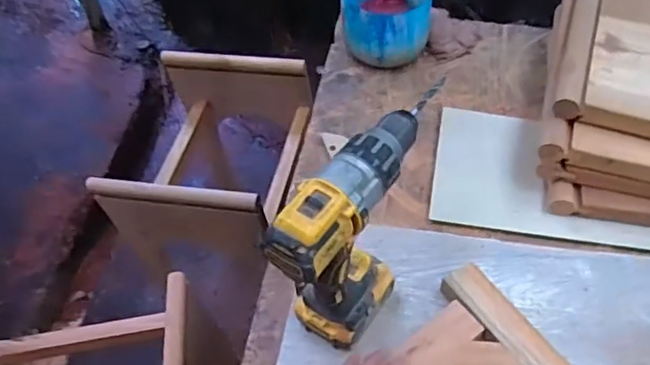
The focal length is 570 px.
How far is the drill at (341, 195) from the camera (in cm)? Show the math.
Endpoints: (445, 78), (295, 291)
True size ≈ 28.5 cm
Size in pixels = √((445 - 295)² + (291 - 78)²) = 261 px
Distance from the camera = focal length × true size / size in pixels = 570 × 28.5 / 261 = 62.2 cm
